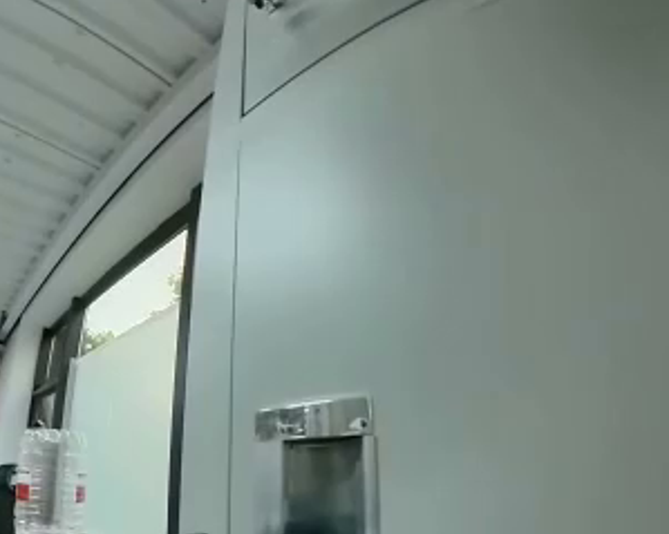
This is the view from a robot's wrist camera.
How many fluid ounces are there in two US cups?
16 fluid ounces

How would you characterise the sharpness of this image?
Rather soft and slightly blurry

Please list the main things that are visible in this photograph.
Pale panel, metal fitting, window, plastic bottles, ribbed ceiling

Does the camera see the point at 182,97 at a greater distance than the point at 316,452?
Yes.

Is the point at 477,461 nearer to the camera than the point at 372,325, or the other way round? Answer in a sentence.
That's the point at 477,461.

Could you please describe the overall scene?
The view looks upward at a large, smooth, pale grey-green panel with a shiny metal fitting near the bottom. To the left, a dark-framed window lies beneath a ribbed white ceiling, and clear plastic bottles with red markings stand in the lower corner.

